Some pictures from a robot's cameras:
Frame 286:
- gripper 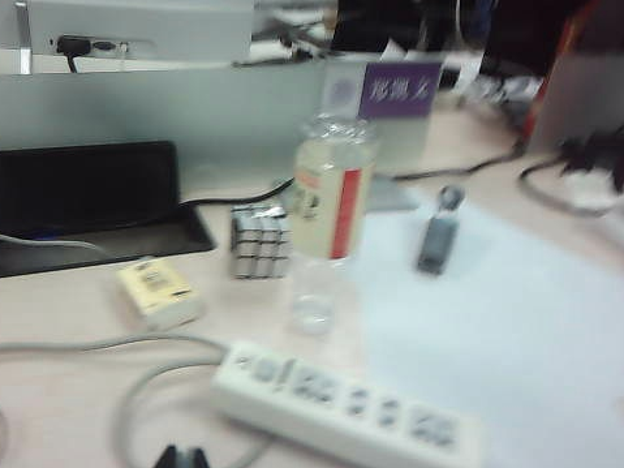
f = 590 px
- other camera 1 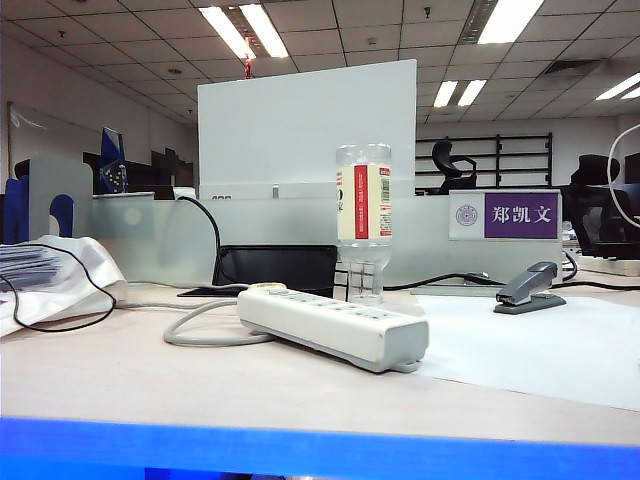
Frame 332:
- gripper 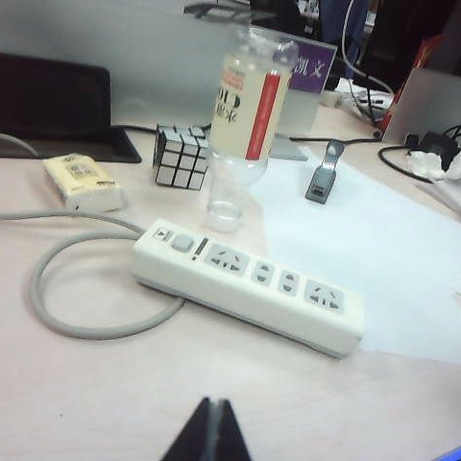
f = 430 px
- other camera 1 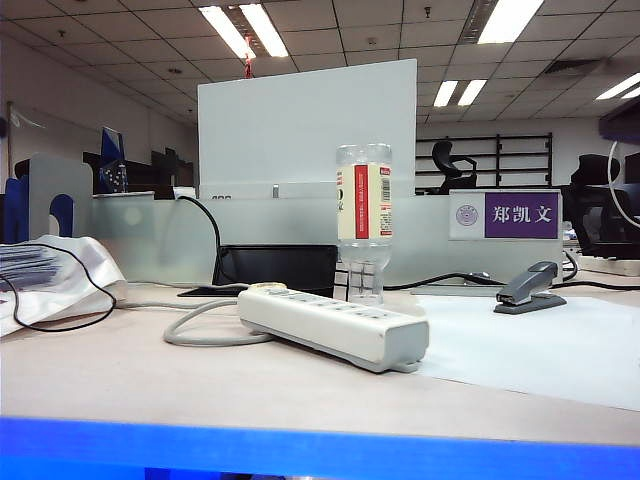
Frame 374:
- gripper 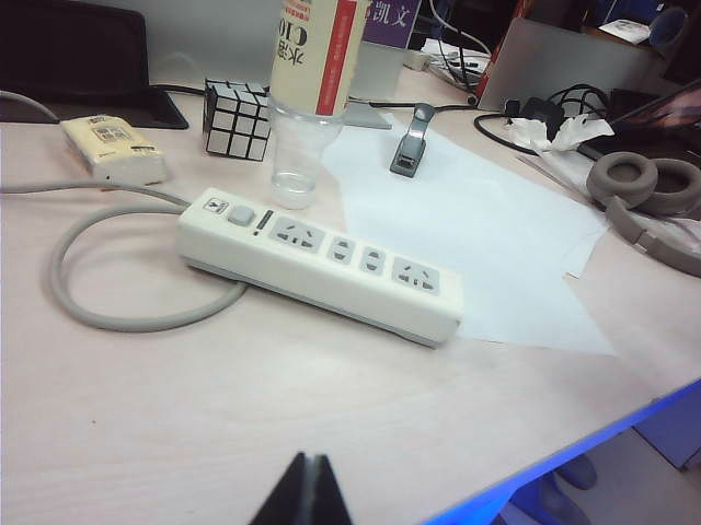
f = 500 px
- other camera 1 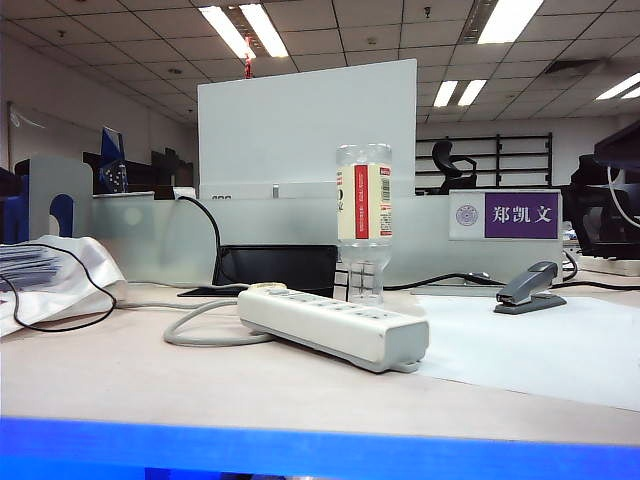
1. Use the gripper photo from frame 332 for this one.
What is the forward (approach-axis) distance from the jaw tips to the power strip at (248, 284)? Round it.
22 centimetres
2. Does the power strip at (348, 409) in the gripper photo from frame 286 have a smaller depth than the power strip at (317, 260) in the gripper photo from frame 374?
no
